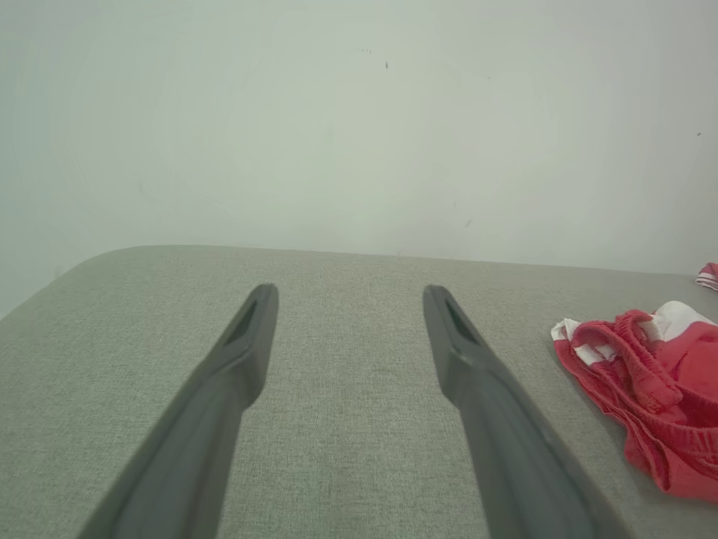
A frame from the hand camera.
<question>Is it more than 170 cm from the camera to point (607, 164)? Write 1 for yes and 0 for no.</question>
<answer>0</answer>
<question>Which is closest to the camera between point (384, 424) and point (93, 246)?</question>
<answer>point (384, 424)</answer>
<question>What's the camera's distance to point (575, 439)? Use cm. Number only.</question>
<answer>25.1</answer>
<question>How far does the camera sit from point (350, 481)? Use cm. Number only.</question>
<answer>21.2</answer>
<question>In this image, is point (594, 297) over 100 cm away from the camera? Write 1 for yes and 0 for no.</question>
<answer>0</answer>
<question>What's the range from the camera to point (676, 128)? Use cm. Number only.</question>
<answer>65.9</answer>
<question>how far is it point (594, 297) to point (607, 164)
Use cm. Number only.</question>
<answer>36.4</answer>
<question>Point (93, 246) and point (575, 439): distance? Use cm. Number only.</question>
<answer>78.0</answer>
